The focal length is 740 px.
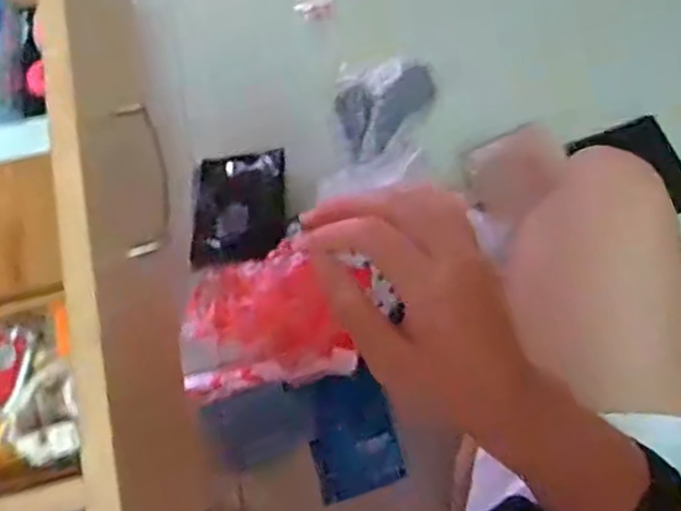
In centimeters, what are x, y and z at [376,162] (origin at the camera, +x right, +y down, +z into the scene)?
(4.5, -11.4, 87.5)

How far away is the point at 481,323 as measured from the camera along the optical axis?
1.275ft

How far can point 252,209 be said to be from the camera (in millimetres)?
948

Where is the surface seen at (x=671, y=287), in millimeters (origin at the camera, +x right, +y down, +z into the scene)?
(278, 26, 601)

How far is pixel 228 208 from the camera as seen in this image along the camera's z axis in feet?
3.11

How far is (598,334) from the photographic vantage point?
666mm

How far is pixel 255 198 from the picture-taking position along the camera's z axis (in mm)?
948

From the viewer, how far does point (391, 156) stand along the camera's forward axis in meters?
0.88

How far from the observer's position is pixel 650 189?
0.59 metres

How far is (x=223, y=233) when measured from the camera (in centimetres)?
94.4

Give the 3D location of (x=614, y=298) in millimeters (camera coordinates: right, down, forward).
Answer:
(244, 36, 644)

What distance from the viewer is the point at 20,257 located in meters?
0.52
